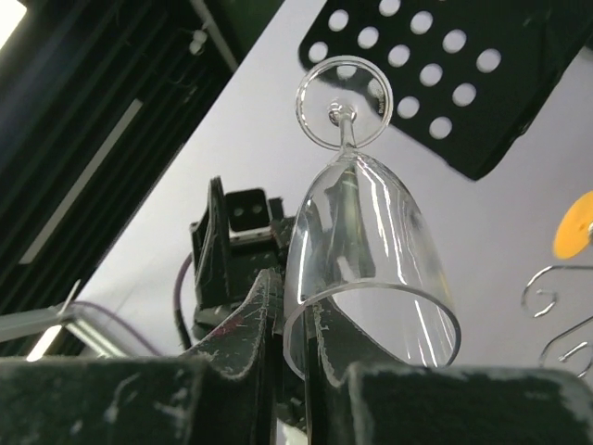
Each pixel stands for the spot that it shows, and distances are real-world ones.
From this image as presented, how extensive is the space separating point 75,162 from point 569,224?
7.498 ft

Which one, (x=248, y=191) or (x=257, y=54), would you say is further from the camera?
(x=257, y=54)

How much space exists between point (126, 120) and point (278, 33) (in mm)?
1731

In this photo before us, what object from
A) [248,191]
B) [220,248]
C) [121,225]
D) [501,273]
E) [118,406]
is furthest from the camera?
[121,225]

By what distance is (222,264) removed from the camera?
0.26 meters

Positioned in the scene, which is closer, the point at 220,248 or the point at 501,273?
the point at 220,248

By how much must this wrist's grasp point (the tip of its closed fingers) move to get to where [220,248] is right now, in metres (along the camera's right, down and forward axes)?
(-0.048, -0.005, 0.104)

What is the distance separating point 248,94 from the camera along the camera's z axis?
83.0 cm

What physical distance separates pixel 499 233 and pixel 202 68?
2310mm

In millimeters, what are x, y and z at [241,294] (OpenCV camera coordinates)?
(-37, 49, 273)

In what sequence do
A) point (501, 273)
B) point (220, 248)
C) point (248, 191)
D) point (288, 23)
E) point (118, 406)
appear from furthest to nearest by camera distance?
point (288, 23) → point (501, 273) → point (248, 191) → point (220, 248) → point (118, 406)

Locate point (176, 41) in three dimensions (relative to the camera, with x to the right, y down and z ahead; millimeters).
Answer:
(-667, -1008, 2240)

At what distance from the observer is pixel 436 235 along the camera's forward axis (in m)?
0.77

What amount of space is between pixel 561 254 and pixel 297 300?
1.293 feet

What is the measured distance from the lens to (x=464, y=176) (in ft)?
1.40

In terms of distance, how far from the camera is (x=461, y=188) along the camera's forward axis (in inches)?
30.27

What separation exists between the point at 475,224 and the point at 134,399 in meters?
0.81

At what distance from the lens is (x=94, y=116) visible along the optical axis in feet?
6.71

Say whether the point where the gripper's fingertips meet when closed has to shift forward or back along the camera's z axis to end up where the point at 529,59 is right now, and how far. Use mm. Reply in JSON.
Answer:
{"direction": "forward", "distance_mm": 260}

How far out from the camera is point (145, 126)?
8.062 ft

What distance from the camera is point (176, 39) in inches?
87.94

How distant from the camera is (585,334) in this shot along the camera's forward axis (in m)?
0.72

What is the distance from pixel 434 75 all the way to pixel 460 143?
0.268ft

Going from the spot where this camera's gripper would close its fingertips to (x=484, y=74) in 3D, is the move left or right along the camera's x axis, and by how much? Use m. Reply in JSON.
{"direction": "right", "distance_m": 0.203}

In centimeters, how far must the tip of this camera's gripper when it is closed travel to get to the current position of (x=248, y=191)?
25.2

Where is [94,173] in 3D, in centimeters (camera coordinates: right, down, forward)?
(-115.9, -27.8, 231.3)
